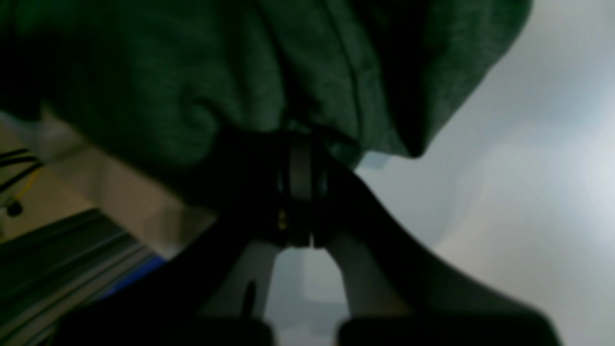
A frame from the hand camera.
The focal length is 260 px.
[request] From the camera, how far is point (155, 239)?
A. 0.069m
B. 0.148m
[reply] B
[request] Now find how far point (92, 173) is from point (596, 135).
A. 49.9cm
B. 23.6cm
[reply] B
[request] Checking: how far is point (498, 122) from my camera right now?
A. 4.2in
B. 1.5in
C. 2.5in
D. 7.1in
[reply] A
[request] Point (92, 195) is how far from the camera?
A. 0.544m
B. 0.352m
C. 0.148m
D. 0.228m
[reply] C
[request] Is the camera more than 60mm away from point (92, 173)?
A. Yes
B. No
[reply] A
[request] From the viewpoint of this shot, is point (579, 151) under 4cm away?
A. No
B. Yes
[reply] A
